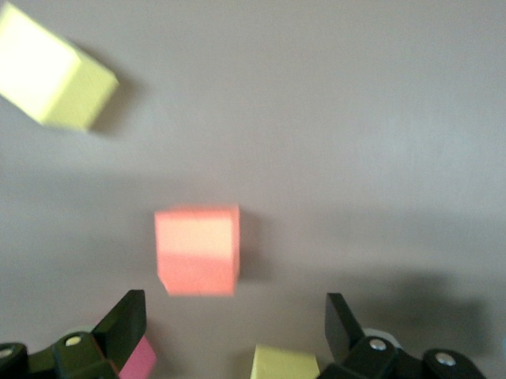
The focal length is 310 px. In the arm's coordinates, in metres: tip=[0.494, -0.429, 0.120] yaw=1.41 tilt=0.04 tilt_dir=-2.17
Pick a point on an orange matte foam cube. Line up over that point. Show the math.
Orange matte foam cube: at (198, 237)
Spot straight below the gripper: (250, 248)
Offset right in the picture ≈ -0.035 m
Offset up in the picture ≈ 0.025 m
Picture right, in the arm's axes = (cos(yaw), sin(yaw)) = (cos(1.41), sin(1.41)) = (0.160, 0.987)
Picture up, in the arm's axes = (-sin(yaw), cos(yaw)) = (-0.987, 0.160)
Move = offset right × picture right + offset up × picture up = -0.035 × (0.160, 0.987) + 0.025 × (-0.987, 0.160) = (-0.030, -0.031) m
Goal = tip + move = (0.494, -0.429) + (-0.030, -0.031) = (0.464, -0.460) m
Length of the move = √((-0.030)² + (-0.031)²) = 0.043 m
Already lined up (within 0.02 m)? 0.043 ≥ 0.02, so no
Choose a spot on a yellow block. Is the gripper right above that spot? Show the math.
Yellow block: at (57, 84)
Spot straight below the gripper: (250, 248)
Offset right in the picture ≈ -0.138 m
Offset up in the picture ≈ 0.142 m
Picture right, in the arm's axes = (cos(yaw), sin(yaw)) = (cos(1.41), sin(1.41)) = (0.160, 0.987)
Picture up, in the arm's axes = (-sin(yaw), cos(yaw)) = (-0.987, 0.160)
Move = offset right × picture right + offset up × picture up = -0.138 × (0.160, 0.987) + 0.142 × (-0.987, 0.160) = (-0.162, -0.113) m
Goal = tip + move = (0.494, -0.429) + (-0.162, -0.113) = (0.332, -0.542) m
Length of the move = √((-0.162)² + (-0.113)²) = 0.198 m
Lined up (within 0.02 m)? 0.198 ≥ 0.02, so no
